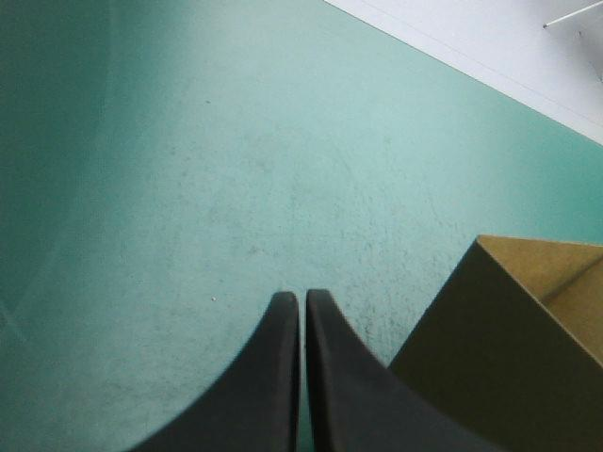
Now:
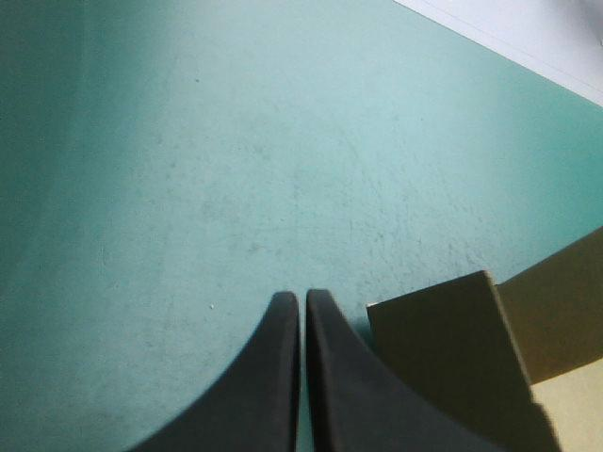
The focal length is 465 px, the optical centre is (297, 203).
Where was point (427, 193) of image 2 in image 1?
[414, 209]
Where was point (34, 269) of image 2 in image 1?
[61, 258]
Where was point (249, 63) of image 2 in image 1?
[254, 88]
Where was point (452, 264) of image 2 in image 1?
[436, 274]
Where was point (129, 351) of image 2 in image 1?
[140, 333]
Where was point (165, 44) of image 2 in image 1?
[180, 69]
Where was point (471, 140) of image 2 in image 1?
[459, 163]
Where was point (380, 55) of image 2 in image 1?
[375, 83]
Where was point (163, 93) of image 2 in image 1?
[177, 112]
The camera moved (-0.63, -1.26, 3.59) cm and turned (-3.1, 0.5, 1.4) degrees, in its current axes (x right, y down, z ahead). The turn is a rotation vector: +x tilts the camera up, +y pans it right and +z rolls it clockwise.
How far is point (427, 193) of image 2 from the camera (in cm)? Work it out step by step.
Same point in image 1: (414, 209)
Lens distortion: small
Without the rotation = (414, 209) rotated by (3.1, -0.5, -1.4) degrees = (410, 181)
Shift in x = 410 − 427 = -17 px
Pixels from centre = 410 − 297 = 113 px
Depth = (focal length × move right − pixels from centre × move ahead) / shift = (465 × (-0.63) − 113 × 3.59) / (-17) = (-292.95 − 405.67) / (-17) = -698.62 / (-17) = 41.1 cm
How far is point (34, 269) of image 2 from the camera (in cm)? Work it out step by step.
Same point in image 1: (61, 258)
Lens distortion: small
Without the rotation = (61, 258) rotated by (3.1, -0.5, -1.4) degrees = (58, 239)
Shift in y = 239 − 269 = -30 px
Pixels from centre = 239 − 203 = 36 px
Depth = (focal length × move down − pixels from centre × move ahead) / shift = (465 × (-1.26) − 36 × 3.59) / (-30) = (-585.9 − 129.24) / (-30) = -715.14 / (-30) = 23.8 cm
